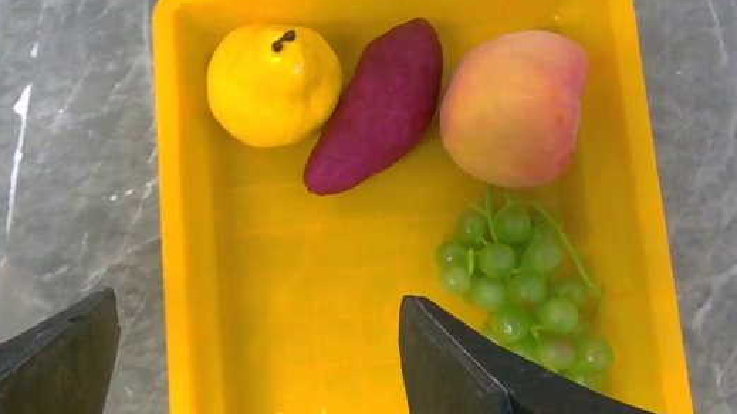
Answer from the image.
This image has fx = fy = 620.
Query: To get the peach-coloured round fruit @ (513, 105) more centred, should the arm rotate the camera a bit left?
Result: No.
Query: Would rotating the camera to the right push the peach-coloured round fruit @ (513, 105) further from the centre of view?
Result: No.
